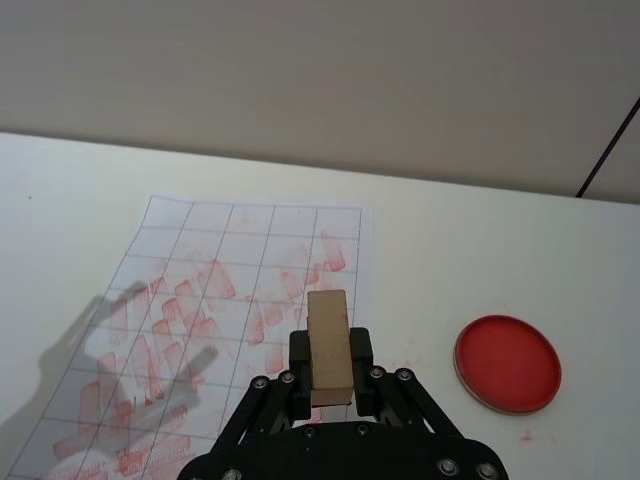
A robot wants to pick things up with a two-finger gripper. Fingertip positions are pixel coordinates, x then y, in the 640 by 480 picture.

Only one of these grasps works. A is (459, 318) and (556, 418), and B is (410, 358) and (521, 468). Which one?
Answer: A

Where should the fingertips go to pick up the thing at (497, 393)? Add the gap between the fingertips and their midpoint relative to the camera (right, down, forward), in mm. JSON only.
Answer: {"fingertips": [[454, 318], [564, 415]], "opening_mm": 89, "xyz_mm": [128, 84, 269]}

